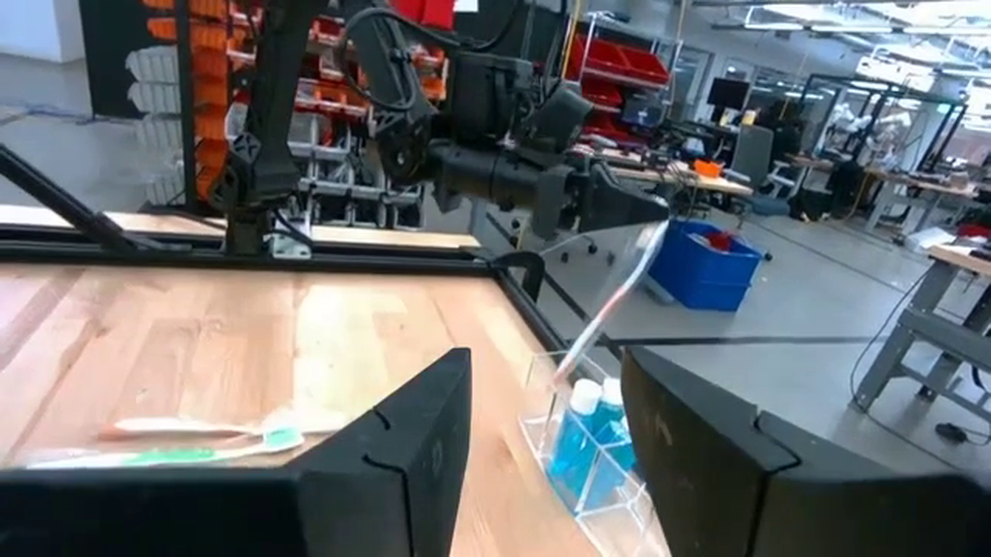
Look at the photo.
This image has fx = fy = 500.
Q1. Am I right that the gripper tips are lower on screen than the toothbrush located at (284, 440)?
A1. No.

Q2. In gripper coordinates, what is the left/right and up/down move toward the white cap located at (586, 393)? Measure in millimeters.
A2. To center the white cap located at (586, 393) on the tool axis, the gripper moves 62 millimeters to the right and 176 millimeters down.

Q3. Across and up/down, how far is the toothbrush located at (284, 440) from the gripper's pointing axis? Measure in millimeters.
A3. You'd move 190 millimeters to the left and 214 millimeters down.

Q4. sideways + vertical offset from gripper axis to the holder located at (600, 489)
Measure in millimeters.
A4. In the gripper's frame, pointing the fingers straight at the holder located at (600, 489) calls for a shift of 74 millimeters to the right and 251 millimeters down.

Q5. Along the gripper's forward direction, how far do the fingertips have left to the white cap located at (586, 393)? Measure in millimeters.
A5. Around 259 millimeters to go.

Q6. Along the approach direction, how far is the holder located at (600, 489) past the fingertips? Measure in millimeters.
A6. Estimated 230 millimeters.

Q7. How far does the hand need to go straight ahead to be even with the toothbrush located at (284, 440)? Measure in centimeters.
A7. That'd be 24.6 centimeters.

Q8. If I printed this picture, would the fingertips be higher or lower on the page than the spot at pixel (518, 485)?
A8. In the picture, the fingertips appear higher than the spot at pixel (518, 485).

